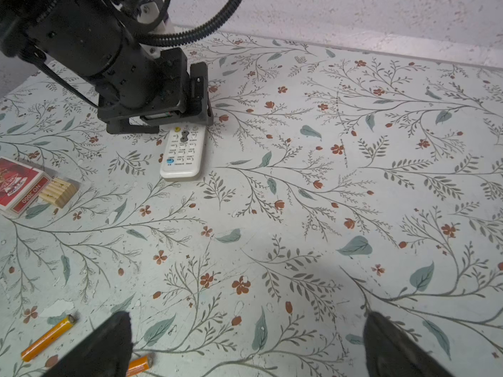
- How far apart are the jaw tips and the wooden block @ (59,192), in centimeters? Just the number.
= 31.6
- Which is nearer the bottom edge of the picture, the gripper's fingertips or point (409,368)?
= point (409,368)
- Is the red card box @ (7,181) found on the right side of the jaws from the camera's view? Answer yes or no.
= no
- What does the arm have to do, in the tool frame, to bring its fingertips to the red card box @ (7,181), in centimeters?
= left: 31.1, down: 4.4, forward: 22.4
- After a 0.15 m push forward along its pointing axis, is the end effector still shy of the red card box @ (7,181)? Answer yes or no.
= yes
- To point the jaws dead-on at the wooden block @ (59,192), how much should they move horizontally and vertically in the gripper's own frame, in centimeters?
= left: 23.4, down: 5.1
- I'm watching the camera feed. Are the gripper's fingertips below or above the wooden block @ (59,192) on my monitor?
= below
